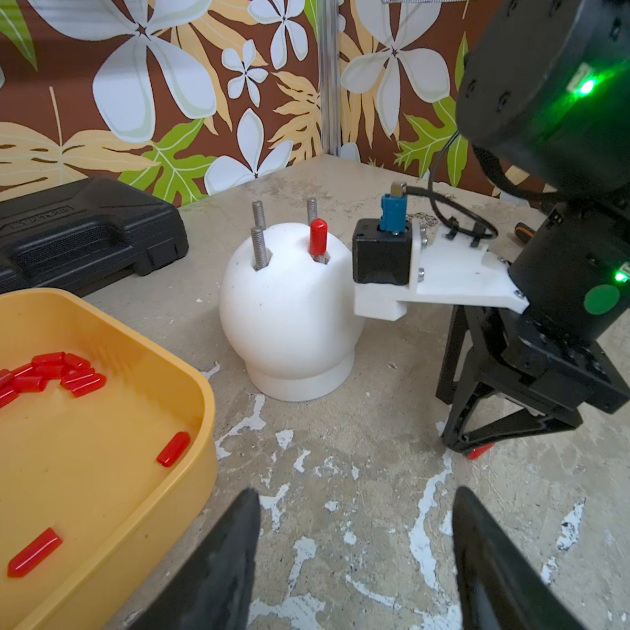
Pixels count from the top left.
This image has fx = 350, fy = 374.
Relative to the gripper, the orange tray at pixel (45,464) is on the left.
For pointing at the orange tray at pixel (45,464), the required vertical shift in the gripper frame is down.
